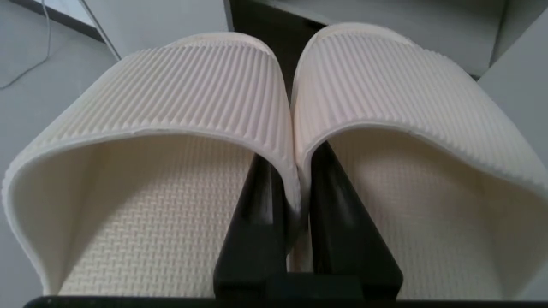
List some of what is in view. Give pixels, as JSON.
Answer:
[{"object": "white slippers", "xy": [197, 85]}]

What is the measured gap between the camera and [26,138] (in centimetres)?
89.8
